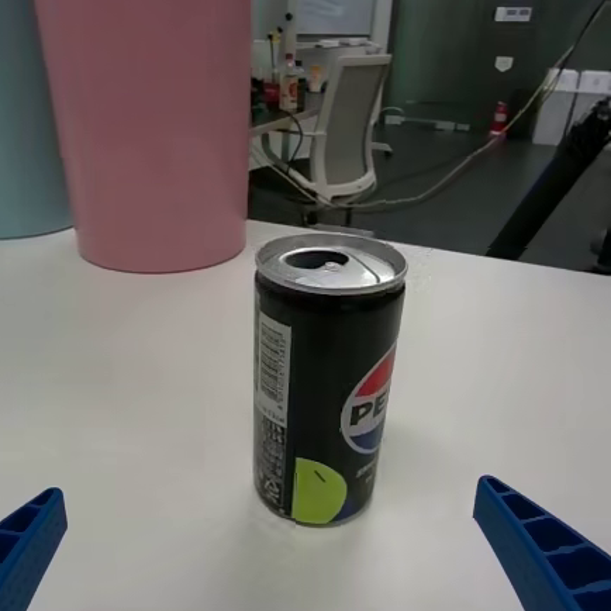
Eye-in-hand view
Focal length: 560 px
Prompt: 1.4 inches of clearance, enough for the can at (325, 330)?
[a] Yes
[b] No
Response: b

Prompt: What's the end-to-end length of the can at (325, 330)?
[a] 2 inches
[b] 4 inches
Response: b

